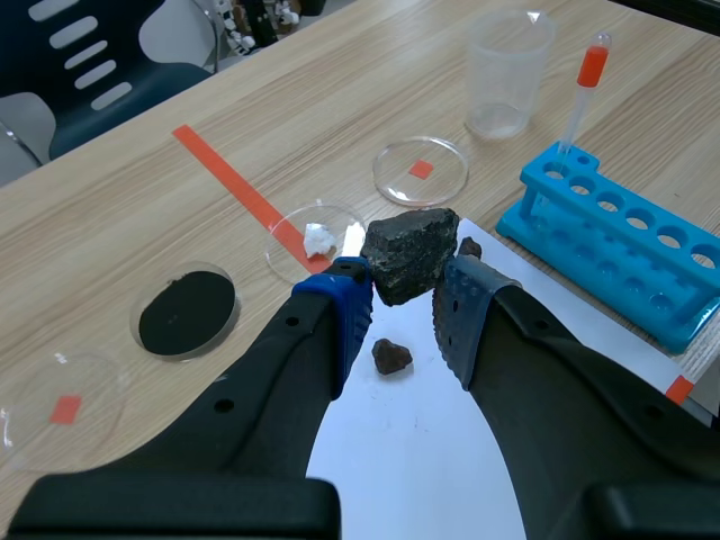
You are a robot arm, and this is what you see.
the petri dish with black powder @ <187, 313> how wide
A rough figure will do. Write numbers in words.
Nine centimetres

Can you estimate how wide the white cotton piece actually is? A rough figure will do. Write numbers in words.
Three centimetres

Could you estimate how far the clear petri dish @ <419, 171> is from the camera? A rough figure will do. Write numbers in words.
Forty-three centimetres

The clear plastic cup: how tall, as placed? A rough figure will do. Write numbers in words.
Nine centimetres

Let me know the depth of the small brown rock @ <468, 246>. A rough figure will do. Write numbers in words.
Thirty-five centimetres

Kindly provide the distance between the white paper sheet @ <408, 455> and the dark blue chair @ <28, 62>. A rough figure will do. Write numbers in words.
One hundred thirteen centimetres

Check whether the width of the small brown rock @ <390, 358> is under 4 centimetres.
Yep

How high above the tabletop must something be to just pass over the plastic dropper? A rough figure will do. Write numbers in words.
Sixteen centimetres

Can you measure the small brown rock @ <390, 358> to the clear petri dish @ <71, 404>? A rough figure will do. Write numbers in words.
Twenty-four centimetres

